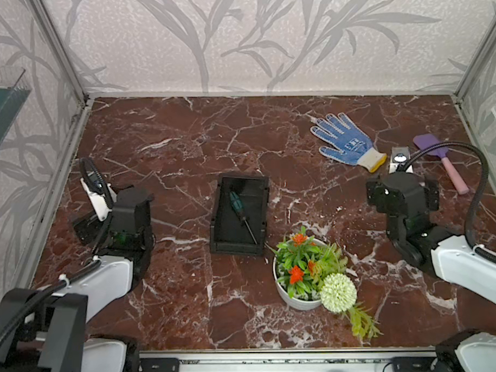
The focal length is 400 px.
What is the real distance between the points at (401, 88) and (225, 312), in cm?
86.7
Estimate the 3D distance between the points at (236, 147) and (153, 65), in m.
0.359
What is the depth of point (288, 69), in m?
1.215
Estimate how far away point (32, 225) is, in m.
1.013
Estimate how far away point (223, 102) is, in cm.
122.8
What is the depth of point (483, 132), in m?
1.186
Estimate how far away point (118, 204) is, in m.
0.692
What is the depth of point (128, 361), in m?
0.656
